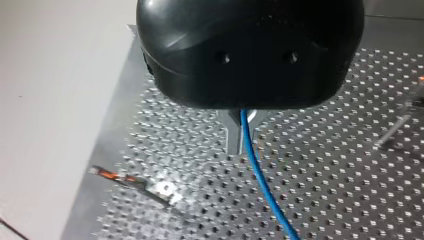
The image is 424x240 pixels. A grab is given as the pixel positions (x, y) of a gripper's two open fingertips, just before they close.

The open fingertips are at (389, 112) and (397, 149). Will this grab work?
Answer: Yes

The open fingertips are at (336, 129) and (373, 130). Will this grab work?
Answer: No

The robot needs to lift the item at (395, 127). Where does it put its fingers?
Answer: [[382, 122], [403, 137]]

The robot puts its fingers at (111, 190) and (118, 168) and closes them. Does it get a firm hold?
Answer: Yes

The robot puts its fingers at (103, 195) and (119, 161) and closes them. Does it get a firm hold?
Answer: Yes

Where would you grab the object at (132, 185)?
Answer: [[112, 195], [124, 166]]

